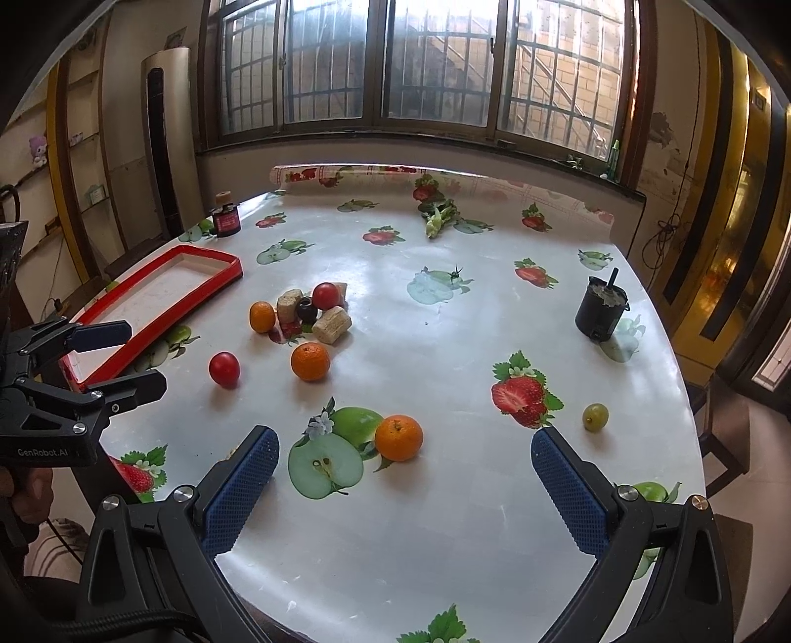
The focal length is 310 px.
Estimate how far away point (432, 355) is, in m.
0.31
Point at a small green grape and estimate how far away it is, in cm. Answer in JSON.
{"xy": [594, 416], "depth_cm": 23.1}
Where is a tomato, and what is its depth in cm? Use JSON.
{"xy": [223, 367], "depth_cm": 24.8}
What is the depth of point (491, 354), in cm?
31.2
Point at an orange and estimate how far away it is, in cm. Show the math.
Position in the image: (399, 434)
Opposite edges: (374, 438), (422, 438)
Size in pixels = 422 - 374 = 48 px
True size ≈ 3.5 cm
Distance from the camera = focal length · true size / size in pixels = 310 · 3.5 / 48 = 22.6 cm
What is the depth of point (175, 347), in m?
0.29
